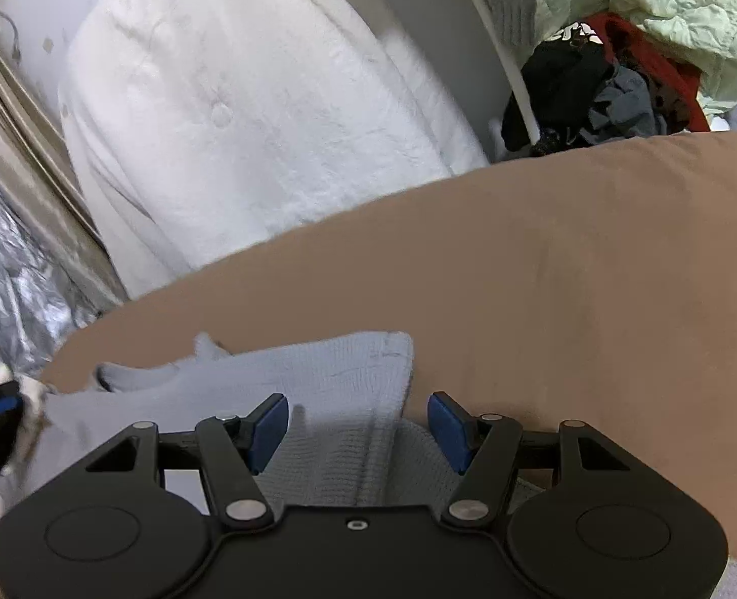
measured depth of the spot at pixel (229, 211): 59.7 centimetres.
depth to the spot at pixel (465, 7): 50.6 centimetres.
the spot at pixel (653, 250) z distance from camera: 17.5 centimetres.
depth at the spot at pixel (393, 151): 51.1 centimetres.
